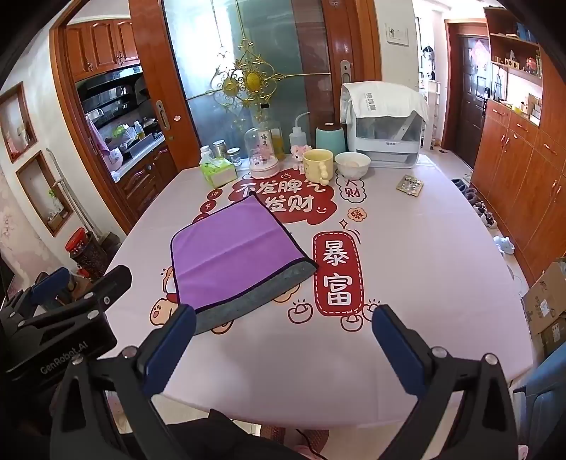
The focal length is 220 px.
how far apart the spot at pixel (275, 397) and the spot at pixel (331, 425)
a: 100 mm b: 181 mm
a: 100 mm

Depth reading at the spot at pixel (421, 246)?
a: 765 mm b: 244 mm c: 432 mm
c: 432 mm

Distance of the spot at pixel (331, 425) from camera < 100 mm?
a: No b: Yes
a: No

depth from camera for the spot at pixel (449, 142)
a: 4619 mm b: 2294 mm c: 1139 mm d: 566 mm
b: 2294 mm

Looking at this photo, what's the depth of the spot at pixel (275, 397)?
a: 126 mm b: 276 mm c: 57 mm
b: 276 mm

